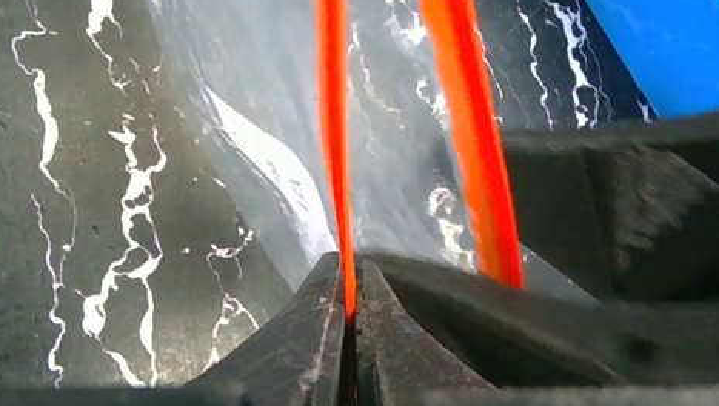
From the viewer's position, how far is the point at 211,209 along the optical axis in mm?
371

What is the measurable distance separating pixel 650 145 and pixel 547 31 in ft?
1.09

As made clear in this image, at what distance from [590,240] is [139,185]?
0.825ft

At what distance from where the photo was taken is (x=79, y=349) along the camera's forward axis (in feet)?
1.13

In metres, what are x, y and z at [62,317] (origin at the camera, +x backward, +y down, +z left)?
(-0.340, 0.058, 0.151)

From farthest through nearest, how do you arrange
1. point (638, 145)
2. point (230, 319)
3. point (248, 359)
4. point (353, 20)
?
point (353, 20) → point (230, 319) → point (638, 145) → point (248, 359)

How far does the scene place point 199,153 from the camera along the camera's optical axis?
36.9 centimetres

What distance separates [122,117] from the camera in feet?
1.16

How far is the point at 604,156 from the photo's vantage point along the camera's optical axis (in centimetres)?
16.6

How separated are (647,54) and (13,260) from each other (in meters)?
0.42

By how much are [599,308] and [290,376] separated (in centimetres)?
6.6

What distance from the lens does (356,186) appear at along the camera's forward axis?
40.8cm

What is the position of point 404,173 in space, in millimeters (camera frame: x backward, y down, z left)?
(-421, -19, -28)

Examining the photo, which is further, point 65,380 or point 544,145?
point 65,380

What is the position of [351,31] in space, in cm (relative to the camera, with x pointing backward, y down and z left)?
(-40.7, -10.6, 0.5)

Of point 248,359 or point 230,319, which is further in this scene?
point 230,319

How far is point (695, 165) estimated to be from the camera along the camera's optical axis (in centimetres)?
15.7

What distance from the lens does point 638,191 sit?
0.549ft

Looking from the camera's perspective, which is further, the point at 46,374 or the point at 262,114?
the point at 262,114

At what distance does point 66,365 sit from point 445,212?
238mm

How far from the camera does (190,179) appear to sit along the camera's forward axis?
367mm

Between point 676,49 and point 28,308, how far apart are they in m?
0.42

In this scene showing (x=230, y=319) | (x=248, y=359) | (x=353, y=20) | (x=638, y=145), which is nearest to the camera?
(x=248, y=359)
